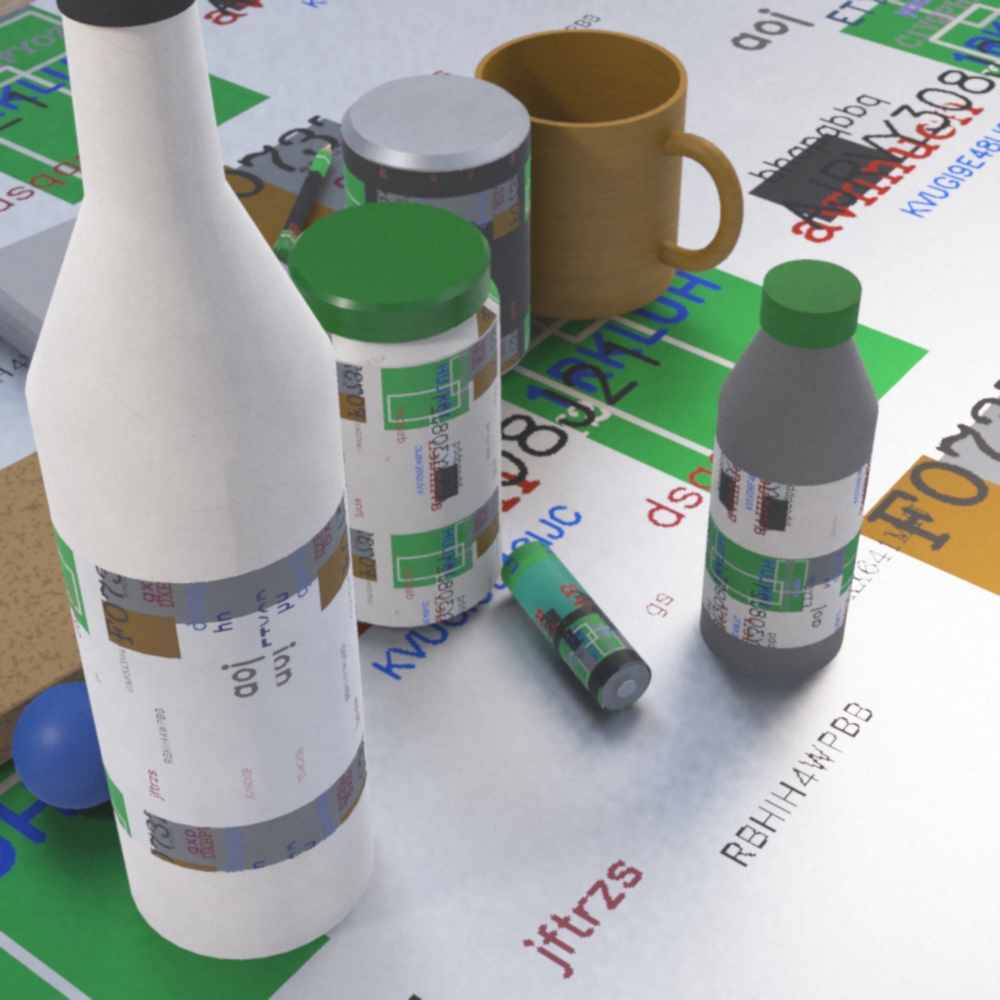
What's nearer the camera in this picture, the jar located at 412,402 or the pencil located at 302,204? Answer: The jar.
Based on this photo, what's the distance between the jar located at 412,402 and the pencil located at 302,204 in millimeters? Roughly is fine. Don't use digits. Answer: Three hundred six millimetres.
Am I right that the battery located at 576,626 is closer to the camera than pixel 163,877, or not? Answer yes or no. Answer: No.
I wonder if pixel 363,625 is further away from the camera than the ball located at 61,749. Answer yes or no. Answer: Yes.
